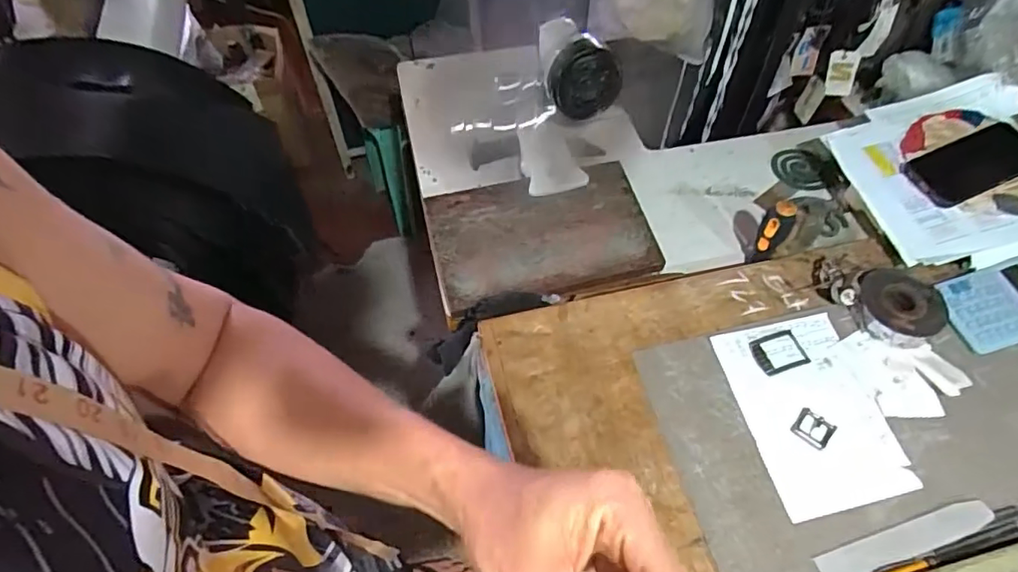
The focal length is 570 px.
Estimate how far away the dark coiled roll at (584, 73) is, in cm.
58.0
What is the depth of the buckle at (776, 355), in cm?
65.2
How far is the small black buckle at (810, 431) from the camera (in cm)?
60.4
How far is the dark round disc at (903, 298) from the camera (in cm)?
67.5
